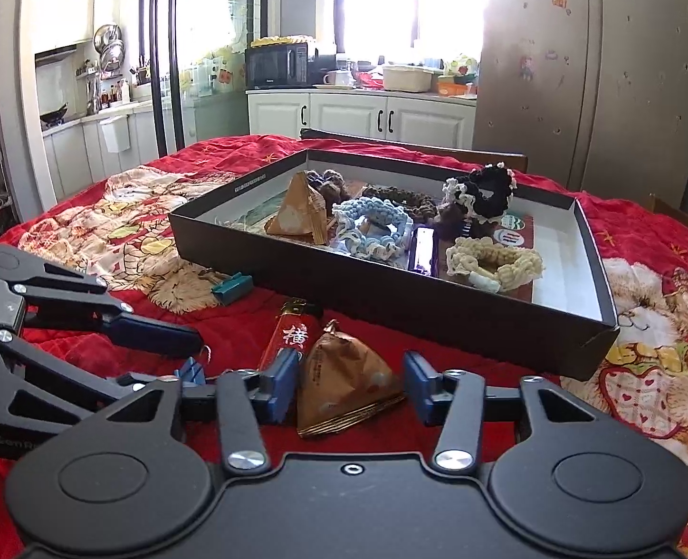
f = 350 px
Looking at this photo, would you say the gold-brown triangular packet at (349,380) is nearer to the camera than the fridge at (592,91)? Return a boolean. true
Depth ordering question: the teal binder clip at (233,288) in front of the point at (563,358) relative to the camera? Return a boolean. false
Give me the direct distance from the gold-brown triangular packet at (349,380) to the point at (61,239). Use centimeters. roughly 37.9 cm
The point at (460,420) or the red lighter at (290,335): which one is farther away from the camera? the red lighter at (290,335)
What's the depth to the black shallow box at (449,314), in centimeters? roughly 18.3 cm
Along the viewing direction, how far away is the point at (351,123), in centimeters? roughly 172.9 cm
